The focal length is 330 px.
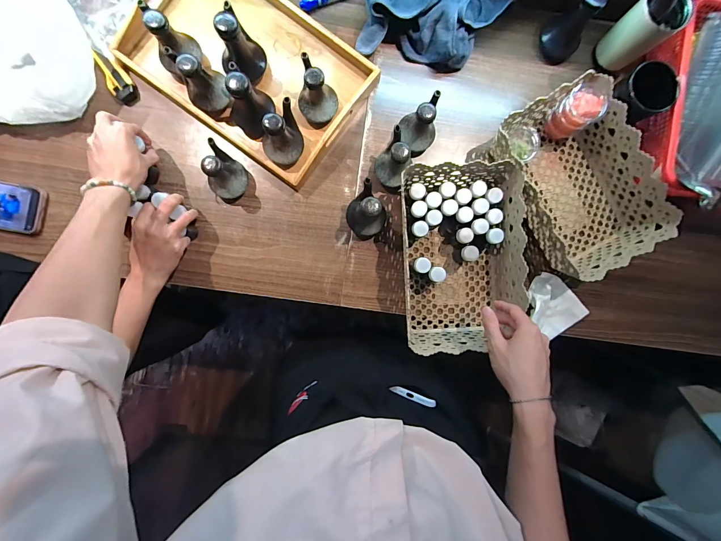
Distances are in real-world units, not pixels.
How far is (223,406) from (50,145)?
1141mm

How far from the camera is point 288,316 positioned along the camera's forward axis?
1413 mm

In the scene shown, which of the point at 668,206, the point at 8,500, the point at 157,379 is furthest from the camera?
the point at 157,379

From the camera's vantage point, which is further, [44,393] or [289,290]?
[289,290]

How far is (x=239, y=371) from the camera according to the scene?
140.6cm

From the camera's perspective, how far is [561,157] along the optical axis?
60.2cm

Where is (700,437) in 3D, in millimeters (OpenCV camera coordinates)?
(825, 406, 797)

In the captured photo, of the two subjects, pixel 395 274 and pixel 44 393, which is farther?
pixel 395 274

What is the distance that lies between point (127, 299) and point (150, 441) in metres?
1.119

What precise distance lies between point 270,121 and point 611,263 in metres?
0.582

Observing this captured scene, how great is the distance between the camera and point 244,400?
4.615ft

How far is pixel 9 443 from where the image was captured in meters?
0.207

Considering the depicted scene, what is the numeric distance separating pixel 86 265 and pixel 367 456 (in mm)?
360

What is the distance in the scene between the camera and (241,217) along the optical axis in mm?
587

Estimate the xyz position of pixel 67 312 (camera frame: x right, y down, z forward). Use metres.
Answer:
(-0.288, 0.042, 0.323)

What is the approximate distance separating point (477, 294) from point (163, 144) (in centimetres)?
62.2

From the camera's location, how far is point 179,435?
4.443 ft

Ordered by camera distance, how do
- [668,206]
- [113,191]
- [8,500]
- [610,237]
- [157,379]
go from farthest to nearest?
[157,379], [610,237], [668,206], [113,191], [8,500]

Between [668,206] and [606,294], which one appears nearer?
[668,206]

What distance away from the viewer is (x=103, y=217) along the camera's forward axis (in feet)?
1.320

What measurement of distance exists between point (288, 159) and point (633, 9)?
0.592 m

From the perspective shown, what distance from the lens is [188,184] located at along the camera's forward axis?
587 millimetres

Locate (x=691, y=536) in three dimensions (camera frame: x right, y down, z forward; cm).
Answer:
(77.5, 62.2, 77.0)
